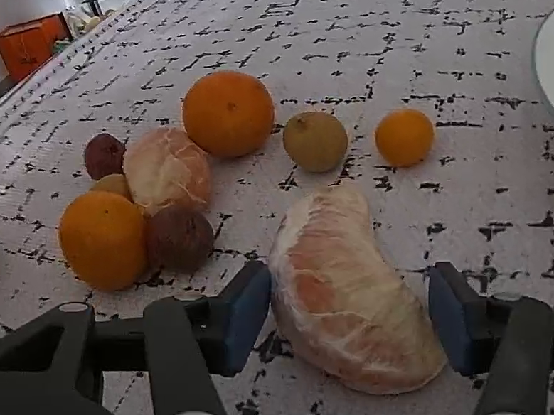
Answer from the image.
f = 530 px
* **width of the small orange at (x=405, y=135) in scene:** 2.4 centimetres
